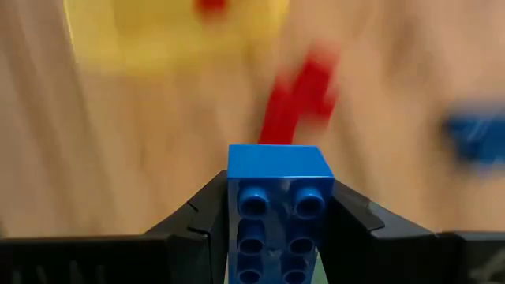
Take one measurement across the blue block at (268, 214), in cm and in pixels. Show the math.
Real span ≈ 2.9 cm
Endpoints: (229, 214), (323, 214)
Span in the image = 323 − 229 = 94 px
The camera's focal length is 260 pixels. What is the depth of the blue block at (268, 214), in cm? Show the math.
Depth = focal length × real span ÷ span in the image = 260 × 2.9 ÷ 94 = 8.0 cm
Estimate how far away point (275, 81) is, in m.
0.26
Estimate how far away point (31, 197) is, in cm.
28.0
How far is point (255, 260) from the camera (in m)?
0.09
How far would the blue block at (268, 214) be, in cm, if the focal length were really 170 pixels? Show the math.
Depth = focal length × real span ÷ span in the image = 170 × 2.9 ÷ 94 = 5.2 cm
